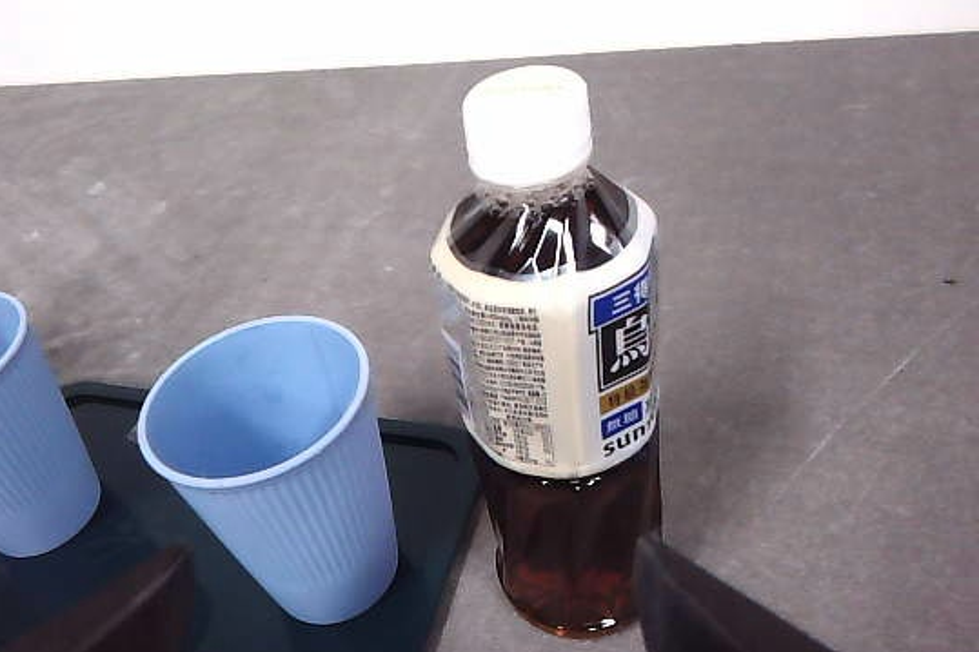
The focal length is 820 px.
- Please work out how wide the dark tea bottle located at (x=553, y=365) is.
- 2.2 in
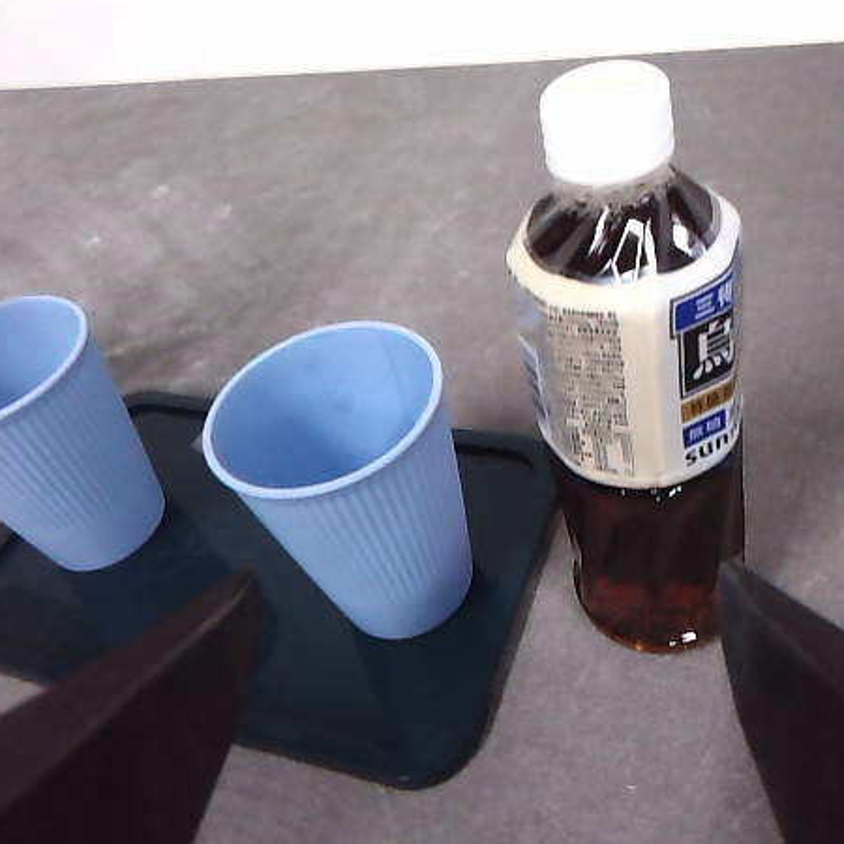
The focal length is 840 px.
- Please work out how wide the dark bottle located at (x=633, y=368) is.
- 2.2 in
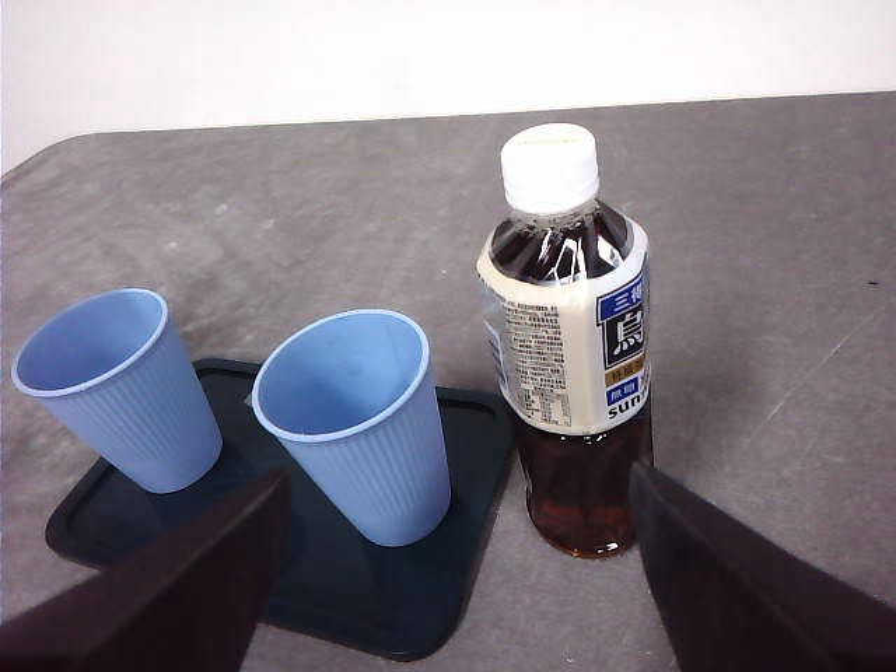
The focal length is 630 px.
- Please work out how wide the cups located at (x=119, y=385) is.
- 2.9 in
